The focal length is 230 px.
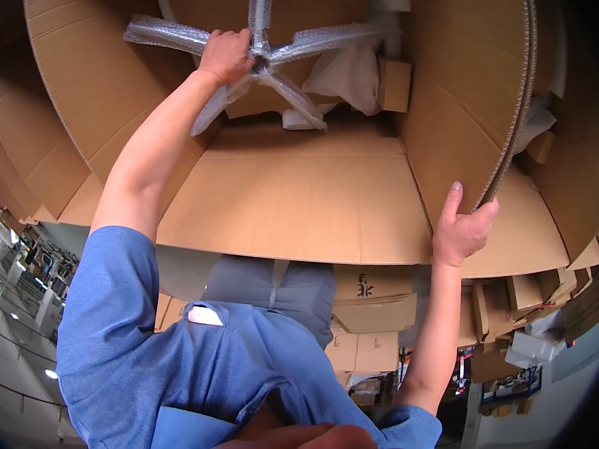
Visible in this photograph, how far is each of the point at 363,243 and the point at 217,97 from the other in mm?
459

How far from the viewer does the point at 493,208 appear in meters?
0.245

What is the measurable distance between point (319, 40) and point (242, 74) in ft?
0.554

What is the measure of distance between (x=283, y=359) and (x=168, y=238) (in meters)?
0.390

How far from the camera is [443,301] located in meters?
0.296

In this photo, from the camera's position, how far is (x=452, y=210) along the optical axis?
0.288 metres

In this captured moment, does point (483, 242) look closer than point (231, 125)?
Yes

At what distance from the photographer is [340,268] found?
1.655 m

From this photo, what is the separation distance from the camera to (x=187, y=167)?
2.063 ft

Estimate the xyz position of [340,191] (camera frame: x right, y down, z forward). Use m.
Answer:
(0.097, -0.078, 0.540)

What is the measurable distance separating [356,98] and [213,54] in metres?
0.441

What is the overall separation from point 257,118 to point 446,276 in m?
0.809

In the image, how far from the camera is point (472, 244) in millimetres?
271

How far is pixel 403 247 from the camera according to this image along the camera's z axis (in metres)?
0.424

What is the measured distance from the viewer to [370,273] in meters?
1.582

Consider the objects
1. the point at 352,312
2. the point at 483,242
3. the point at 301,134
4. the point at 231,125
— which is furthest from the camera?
the point at 352,312

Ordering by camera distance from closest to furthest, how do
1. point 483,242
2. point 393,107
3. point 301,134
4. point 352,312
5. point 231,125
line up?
point 483,242, point 393,107, point 301,134, point 231,125, point 352,312

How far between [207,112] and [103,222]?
1.404ft

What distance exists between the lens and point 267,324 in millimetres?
330

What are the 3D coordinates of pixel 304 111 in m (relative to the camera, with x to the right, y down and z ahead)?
(0.016, -0.286, 0.535)

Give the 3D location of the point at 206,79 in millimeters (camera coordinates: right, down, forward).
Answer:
(-150, -243, 306)

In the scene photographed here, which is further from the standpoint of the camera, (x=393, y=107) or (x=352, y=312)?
(x=352, y=312)

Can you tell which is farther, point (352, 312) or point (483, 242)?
point (352, 312)
